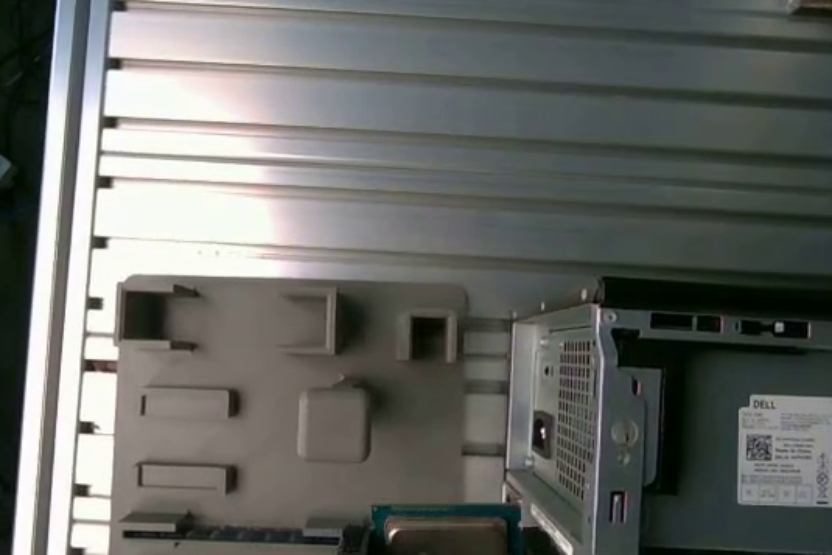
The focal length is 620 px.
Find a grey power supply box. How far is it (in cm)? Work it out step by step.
Location: (686, 417)
Endpoints: (702, 286), (702, 549)
Span in the image = 549 - 286 = 263 px
True span ≈ 10.1 cm
Depth = focal length * true span / span in the image = 620 * 10.1 / 263 = 23.8 cm
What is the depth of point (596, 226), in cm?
40.3
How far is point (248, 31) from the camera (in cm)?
40.7
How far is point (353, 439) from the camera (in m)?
0.25
